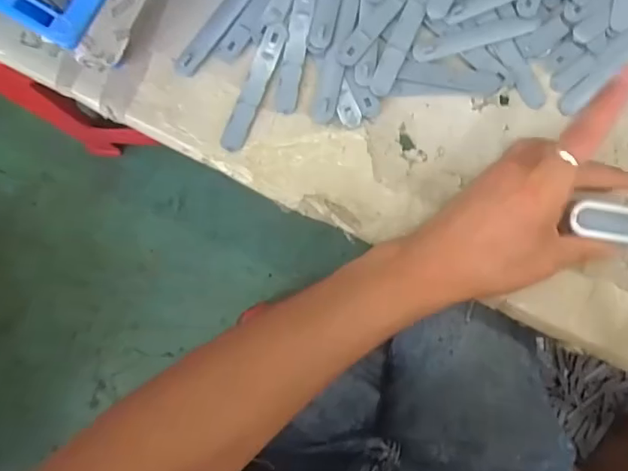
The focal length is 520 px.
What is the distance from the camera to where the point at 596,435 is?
1009 millimetres

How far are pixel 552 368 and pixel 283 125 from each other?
86.1 cm

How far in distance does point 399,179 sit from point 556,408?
0.846 metres

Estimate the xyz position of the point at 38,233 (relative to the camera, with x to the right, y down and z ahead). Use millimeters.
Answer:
(-519, -10, 1108)

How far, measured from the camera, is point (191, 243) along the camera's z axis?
1.105 metres

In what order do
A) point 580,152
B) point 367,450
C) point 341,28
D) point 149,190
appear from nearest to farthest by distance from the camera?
point 580,152 < point 341,28 < point 367,450 < point 149,190

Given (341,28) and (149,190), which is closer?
(341,28)

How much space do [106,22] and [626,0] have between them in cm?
34.2

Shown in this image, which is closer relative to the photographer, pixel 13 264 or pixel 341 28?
pixel 341 28

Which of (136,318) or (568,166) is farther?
(136,318)

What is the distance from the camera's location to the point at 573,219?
319 mm

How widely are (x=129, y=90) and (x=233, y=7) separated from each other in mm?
92

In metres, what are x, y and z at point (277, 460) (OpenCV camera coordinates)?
(-0.025, 0.178, 0.446)

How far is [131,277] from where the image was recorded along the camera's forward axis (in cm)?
110.1

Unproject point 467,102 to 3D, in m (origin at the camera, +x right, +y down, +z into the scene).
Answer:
(0.111, -0.096, 0.357)

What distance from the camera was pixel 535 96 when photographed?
0.353m

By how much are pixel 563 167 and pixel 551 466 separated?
0.996 ft

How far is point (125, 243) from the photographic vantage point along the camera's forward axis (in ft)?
3.580

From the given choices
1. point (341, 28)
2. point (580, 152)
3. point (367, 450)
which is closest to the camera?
point (580, 152)

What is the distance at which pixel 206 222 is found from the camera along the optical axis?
3.598 ft

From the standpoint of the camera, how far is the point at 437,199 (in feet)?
1.194

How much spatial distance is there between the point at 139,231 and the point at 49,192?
18.0cm

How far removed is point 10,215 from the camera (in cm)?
107.4
